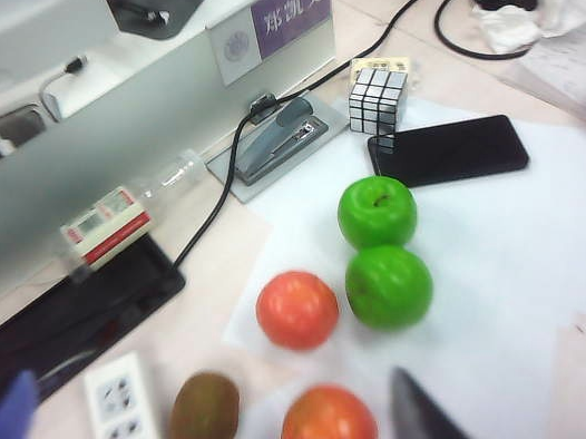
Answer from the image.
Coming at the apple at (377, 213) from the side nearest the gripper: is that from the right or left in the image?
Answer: left
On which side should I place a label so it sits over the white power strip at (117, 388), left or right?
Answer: left
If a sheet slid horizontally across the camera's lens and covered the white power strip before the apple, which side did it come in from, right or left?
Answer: left
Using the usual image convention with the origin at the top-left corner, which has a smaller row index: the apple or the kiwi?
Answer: the apple
